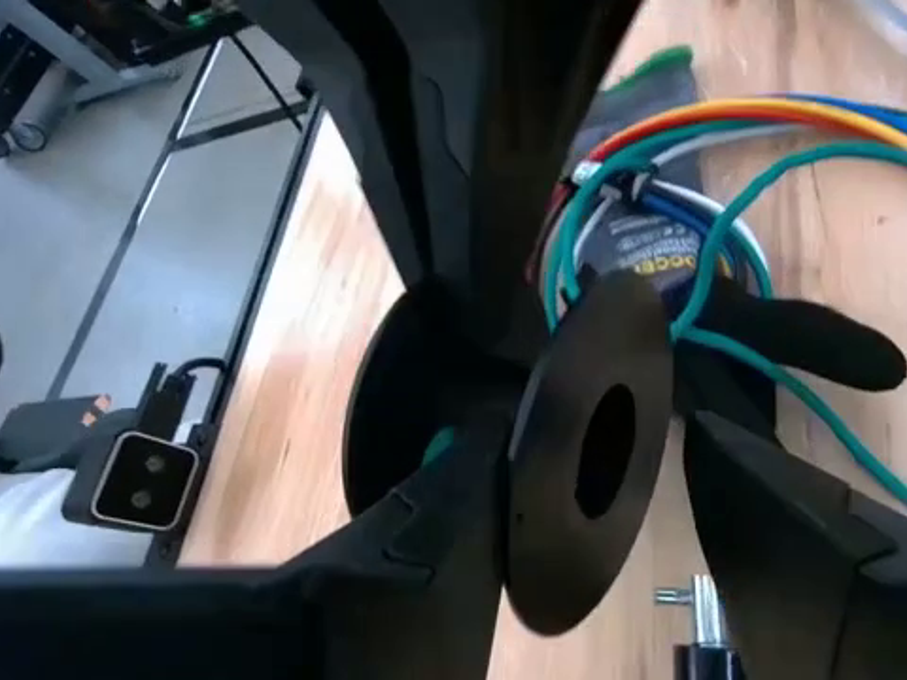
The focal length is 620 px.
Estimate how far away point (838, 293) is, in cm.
23.3
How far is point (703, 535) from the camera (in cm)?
9.6
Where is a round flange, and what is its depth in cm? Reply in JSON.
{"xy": [588, 441], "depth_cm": 11.3}
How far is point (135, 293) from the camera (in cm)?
195.7
